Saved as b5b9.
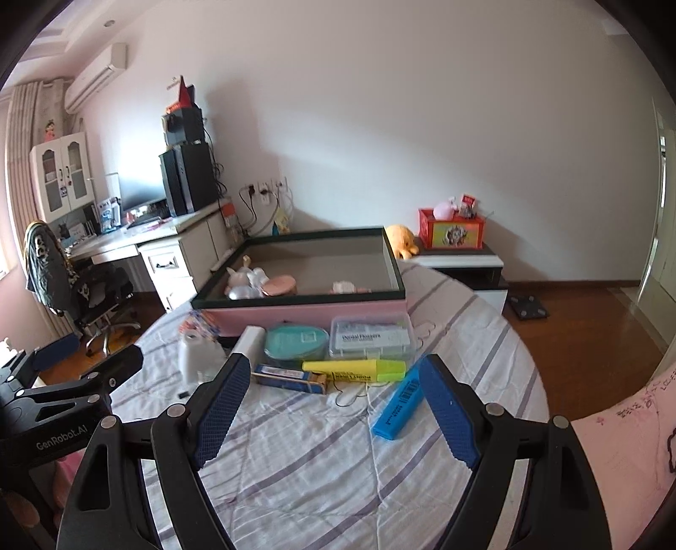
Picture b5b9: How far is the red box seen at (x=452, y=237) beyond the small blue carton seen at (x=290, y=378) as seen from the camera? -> around 96.0 cm
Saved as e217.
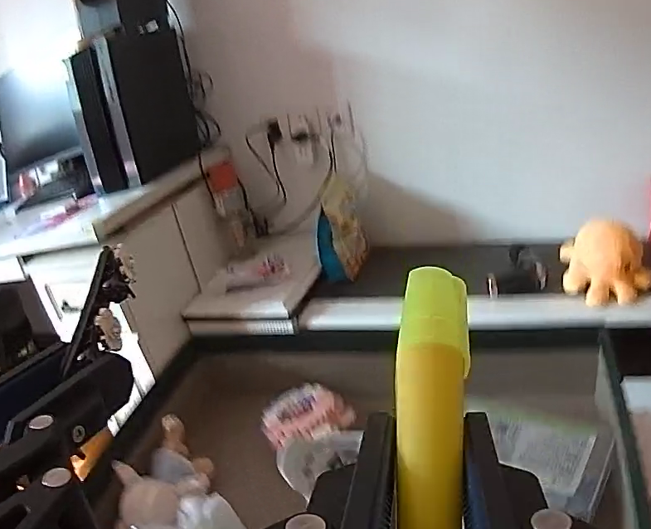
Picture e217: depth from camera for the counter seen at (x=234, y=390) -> around 36.1 cm
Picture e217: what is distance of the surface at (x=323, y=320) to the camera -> around 108.0 cm
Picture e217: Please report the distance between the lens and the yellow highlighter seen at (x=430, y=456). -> around 9.6 cm
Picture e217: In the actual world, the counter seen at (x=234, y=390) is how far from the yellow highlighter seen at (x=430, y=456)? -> around 28.4 cm
